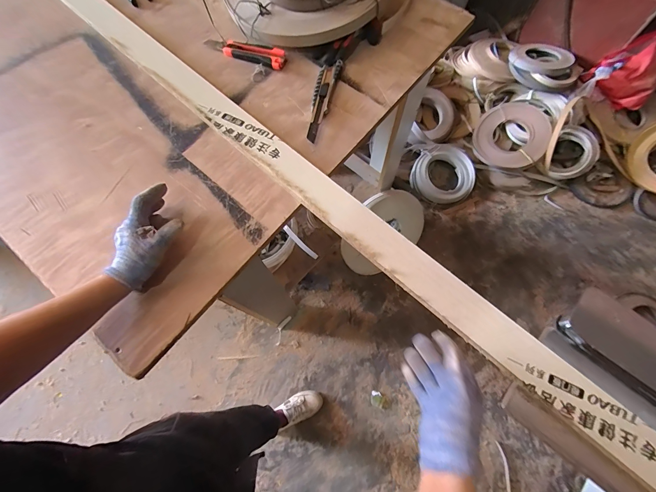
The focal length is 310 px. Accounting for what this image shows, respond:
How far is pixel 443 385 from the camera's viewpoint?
0.362 meters

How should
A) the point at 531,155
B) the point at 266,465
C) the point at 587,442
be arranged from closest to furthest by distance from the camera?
the point at 587,442 → the point at 266,465 → the point at 531,155

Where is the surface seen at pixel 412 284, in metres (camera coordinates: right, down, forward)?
(0.118, 0.054, 0.430)

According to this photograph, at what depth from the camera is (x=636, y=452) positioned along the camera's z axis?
0.369m

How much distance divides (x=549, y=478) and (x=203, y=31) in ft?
5.580

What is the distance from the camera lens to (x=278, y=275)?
1.128 metres

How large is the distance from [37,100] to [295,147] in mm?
547

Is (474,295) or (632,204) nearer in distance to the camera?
(474,295)

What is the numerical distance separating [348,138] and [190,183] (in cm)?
26.9

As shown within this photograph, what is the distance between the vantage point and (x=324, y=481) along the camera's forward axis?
1118 mm

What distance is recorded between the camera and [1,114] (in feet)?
1.971

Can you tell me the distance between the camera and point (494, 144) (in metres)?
1.561

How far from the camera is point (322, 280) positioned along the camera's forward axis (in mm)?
1361

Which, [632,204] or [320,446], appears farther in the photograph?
[632,204]

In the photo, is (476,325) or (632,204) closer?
(476,325)

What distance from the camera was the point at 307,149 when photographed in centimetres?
50.4

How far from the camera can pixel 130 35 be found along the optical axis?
643 millimetres

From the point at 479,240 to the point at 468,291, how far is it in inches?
43.58

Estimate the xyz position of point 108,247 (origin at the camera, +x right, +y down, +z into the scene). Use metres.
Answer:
(-0.328, 0.002, 0.461)

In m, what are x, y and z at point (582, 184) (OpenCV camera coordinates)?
(1.251, -0.302, 1.514)

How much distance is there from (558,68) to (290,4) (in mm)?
1636

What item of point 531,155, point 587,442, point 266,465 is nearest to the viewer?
point 587,442

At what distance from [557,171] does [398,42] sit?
50.93 inches
